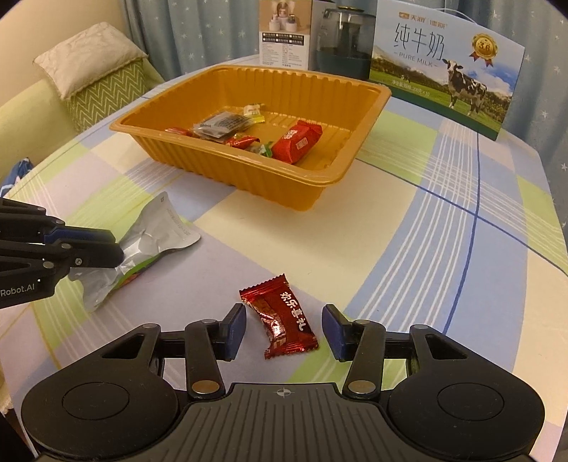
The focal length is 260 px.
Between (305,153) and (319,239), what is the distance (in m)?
0.107

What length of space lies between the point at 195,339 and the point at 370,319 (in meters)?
0.125

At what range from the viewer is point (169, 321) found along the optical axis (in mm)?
165

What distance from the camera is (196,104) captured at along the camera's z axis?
339mm

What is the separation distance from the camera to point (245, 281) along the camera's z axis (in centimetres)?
18.7

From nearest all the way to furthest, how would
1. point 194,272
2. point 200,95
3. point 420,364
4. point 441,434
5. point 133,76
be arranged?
point 441,434, point 420,364, point 194,272, point 200,95, point 133,76

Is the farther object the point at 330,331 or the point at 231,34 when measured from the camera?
the point at 231,34

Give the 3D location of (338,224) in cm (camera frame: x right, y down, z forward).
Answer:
(4.6, -0.6, 22.2)

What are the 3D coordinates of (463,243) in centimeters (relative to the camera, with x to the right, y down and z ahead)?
(16.4, 0.9, 20.5)

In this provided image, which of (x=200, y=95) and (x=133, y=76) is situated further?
(x=133, y=76)

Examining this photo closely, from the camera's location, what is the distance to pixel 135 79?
35.47 inches

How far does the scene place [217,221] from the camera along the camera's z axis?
0.226 metres

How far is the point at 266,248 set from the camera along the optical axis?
0.207 m

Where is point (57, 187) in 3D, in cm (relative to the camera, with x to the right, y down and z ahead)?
(-32.7, -6.8, 27.8)

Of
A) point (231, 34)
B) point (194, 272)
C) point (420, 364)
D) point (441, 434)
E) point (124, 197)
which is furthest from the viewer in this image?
point (231, 34)

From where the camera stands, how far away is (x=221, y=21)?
737mm

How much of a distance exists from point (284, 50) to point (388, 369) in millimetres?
612

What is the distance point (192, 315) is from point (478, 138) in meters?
0.491

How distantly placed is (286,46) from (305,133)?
0.389 metres

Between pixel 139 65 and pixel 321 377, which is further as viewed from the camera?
pixel 139 65

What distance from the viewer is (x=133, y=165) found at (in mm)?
294

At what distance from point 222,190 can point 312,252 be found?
11.0cm

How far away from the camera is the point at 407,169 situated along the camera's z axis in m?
0.275
